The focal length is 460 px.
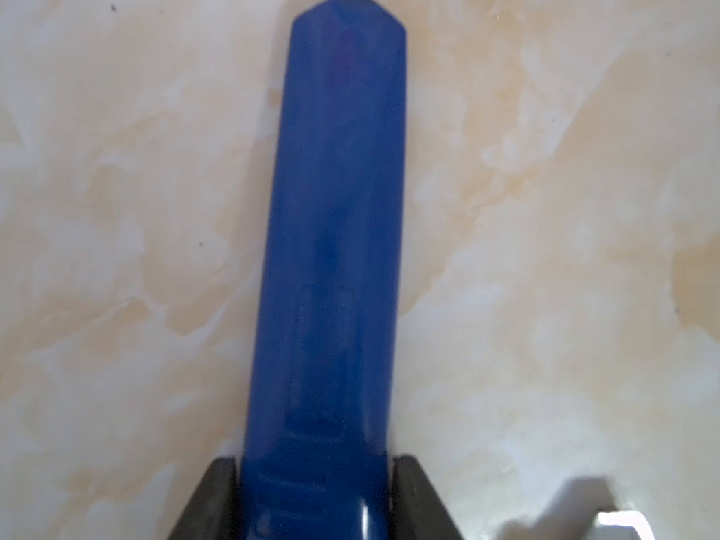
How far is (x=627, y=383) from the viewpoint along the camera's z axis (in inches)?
4.30

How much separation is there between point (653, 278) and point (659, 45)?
0.05m

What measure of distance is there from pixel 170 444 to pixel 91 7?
0.09m

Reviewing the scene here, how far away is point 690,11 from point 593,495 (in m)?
0.10

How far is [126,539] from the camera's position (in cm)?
9.9

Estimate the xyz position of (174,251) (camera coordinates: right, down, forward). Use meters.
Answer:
(-0.039, -0.004, 0.094)

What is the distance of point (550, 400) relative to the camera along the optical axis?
10.7 cm

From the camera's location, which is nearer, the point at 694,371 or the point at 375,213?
the point at 375,213

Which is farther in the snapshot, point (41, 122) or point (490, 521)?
point (490, 521)

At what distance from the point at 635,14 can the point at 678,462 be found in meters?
0.09

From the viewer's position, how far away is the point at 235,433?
99 millimetres

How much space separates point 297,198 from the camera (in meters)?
0.09

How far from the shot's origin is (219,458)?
0.314 ft

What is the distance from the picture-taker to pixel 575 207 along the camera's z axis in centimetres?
10.4

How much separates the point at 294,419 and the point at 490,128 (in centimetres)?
6.8

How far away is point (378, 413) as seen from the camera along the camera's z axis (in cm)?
8.7

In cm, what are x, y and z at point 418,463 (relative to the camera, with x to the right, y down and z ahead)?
(1.1, 3.5, 9.6)

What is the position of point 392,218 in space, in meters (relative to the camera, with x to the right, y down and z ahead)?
(0.006, -0.010, 0.089)

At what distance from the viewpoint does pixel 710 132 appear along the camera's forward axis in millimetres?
106

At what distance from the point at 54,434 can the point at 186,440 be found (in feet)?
0.09
